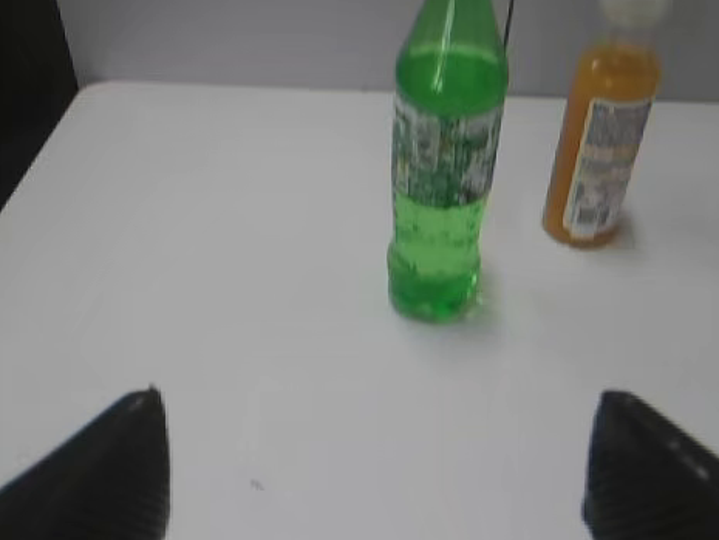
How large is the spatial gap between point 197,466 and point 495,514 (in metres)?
0.161

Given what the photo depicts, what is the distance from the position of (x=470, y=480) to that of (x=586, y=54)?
0.891 feet

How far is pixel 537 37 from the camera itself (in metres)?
0.662

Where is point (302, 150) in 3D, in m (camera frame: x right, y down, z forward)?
(-0.048, -0.101, 0.638)

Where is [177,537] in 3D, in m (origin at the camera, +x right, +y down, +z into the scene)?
(-0.091, 0.134, 0.389)

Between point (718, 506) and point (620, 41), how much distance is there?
420 mm

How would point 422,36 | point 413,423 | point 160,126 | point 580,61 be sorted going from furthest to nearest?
point 160,126 → point 580,61 → point 413,423 → point 422,36

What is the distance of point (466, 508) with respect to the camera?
1.312ft

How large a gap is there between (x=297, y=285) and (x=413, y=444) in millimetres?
146

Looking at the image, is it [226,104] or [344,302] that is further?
[226,104]

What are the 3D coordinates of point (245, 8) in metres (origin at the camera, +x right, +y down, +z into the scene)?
(-0.100, -0.229, 0.659)

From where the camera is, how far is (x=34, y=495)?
0.087 metres

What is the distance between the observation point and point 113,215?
575 mm

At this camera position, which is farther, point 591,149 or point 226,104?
point 226,104

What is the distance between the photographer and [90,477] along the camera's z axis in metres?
0.092

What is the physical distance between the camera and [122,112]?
2.241 ft

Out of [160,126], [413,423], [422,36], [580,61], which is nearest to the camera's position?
[422,36]

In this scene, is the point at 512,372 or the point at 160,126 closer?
the point at 512,372

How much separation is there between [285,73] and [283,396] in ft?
1.179

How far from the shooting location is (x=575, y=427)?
1.429 feet

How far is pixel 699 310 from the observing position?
0.502 m

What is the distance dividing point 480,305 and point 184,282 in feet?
0.661

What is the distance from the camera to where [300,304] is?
507 mm
